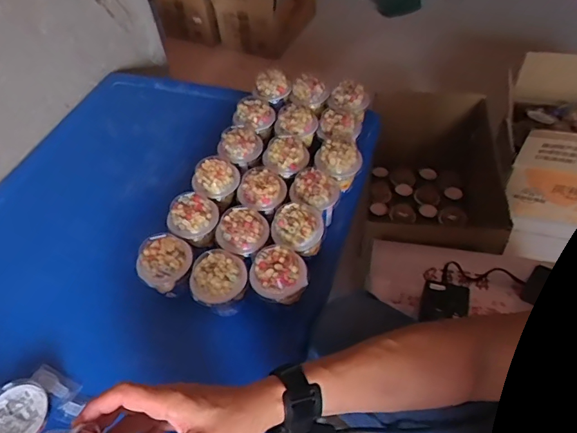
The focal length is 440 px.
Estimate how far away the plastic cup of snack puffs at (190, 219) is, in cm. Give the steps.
Endpoints: (194, 191), (194, 246)
Physical size: about 7.6 cm
Size in the image = 246 - 191 = 55 px
Depth = focal length * physical size / size in the image = 440 * 7.6 / 55 = 60.8 cm
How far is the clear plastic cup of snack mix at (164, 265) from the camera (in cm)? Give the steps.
Endpoints: (176, 236), (150, 287)
Physical size: about 7.4 cm
Size in the image = sqrt((176 - 150)^2 + (287 - 236)^2) = 57 px
Depth = focal length * physical size / size in the image = 440 * 7.4 / 57 = 57.1 cm
